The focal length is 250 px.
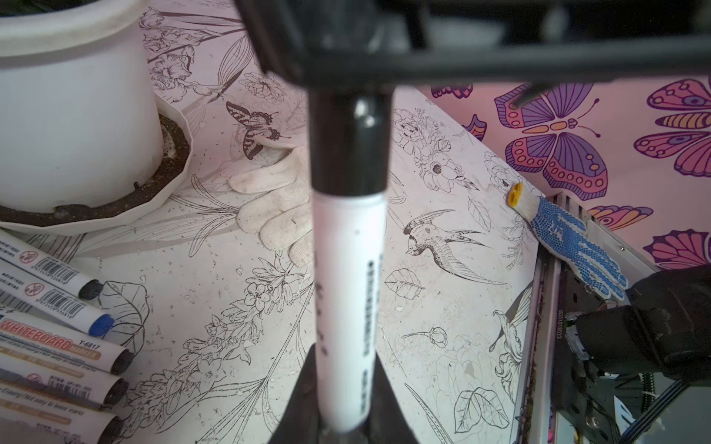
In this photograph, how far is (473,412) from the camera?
0.236m

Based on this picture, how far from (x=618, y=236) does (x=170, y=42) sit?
2.749 ft

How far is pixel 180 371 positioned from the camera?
0.178 meters

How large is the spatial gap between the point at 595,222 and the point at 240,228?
64.7 centimetres

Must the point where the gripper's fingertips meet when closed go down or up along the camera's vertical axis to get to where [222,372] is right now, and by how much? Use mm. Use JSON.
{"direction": "down", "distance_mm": 58}

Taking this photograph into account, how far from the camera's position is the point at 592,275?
38.9 centimetres

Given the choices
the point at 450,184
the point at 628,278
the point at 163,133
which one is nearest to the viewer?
the point at 163,133

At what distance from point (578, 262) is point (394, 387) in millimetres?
373

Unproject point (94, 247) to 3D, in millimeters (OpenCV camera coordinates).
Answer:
(-194, 23, 196)

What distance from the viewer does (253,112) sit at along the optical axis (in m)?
0.326

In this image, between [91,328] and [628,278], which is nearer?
[91,328]

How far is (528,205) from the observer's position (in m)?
0.430

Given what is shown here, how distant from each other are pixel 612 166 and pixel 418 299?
0.467 meters

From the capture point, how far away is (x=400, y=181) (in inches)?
14.16

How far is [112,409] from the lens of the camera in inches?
6.23

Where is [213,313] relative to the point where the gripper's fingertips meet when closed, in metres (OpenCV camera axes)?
(-0.102, 0.022, 0.108)

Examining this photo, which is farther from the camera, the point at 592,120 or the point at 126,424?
the point at 592,120

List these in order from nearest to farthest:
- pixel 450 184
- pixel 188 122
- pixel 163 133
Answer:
pixel 163 133 < pixel 188 122 < pixel 450 184

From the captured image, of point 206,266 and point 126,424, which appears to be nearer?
point 126,424

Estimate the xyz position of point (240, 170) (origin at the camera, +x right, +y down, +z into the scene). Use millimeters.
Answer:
(-112, -48, 276)

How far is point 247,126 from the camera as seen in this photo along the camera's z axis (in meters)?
0.311

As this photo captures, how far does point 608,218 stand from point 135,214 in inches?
29.65

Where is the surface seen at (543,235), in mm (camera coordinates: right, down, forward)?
(329, 29, 404)

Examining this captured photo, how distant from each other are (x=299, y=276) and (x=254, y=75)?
288 millimetres

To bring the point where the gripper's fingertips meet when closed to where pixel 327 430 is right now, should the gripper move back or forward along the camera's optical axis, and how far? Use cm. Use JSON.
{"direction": "back", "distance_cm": 3.1}

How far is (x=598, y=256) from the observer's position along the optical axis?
0.414 metres

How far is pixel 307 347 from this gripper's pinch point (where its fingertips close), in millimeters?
134
